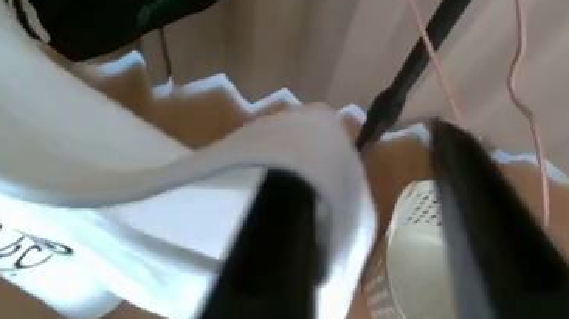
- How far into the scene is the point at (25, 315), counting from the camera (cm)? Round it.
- about 119 centimeters
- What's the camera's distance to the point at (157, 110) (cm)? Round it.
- about 141 centimeters
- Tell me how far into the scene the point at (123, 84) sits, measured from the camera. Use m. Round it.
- about 1.43 meters
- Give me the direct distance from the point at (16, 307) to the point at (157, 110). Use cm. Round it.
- about 57 centimeters
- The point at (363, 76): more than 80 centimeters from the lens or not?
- yes
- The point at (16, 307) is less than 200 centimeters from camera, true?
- yes
